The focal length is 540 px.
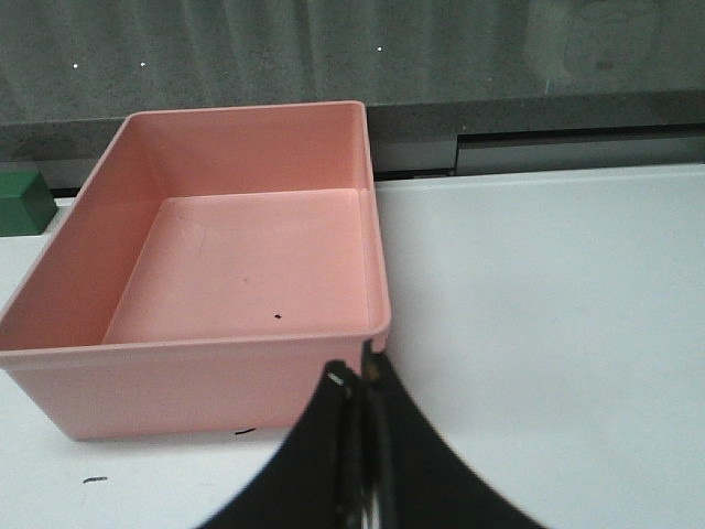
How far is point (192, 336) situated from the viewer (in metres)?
0.44

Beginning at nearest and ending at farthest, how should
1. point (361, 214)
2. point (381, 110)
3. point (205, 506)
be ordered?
1. point (205, 506)
2. point (361, 214)
3. point (381, 110)

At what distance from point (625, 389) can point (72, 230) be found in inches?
16.71

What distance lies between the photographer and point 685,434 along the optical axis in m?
0.37

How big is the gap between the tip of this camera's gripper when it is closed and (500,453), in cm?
28.2

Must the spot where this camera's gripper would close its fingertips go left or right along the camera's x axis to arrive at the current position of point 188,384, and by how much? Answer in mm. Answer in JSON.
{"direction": "left", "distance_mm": 101}

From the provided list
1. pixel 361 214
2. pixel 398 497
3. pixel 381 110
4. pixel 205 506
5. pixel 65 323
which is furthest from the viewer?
pixel 381 110

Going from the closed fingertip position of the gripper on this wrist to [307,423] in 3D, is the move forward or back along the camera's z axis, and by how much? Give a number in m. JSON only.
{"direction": "back", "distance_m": 0.030}

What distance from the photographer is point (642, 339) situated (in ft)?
1.41

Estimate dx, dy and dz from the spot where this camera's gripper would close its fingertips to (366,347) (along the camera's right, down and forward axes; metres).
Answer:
(0.006, 0.019, 0.168)

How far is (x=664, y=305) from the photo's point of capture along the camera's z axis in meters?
0.46

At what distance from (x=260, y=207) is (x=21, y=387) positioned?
29.9 cm

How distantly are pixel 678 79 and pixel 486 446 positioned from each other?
0.46 metres

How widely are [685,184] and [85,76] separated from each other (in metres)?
0.68

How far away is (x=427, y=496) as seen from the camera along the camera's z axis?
67mm

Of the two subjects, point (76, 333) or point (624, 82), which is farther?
point (624, 82)

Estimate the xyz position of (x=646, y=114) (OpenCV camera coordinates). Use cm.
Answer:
(31.3, -14.5, 57.6)

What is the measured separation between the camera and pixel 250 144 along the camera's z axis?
0.57 metres

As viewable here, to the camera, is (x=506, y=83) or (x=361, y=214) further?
(x=506, y=83)

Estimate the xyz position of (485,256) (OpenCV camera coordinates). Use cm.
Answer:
(12.8, 0.4, 51.2)

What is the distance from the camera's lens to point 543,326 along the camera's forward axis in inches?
17.44

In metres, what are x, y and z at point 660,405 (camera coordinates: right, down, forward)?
(0.219, 0.108, 0.385)

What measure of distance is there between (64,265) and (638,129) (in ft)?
1.92

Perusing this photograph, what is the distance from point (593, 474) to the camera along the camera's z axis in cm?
34.8

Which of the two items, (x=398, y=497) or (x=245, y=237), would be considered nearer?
(x=398, y=497)

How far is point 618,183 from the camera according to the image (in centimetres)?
59.4

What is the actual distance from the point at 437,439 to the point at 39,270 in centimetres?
36.3
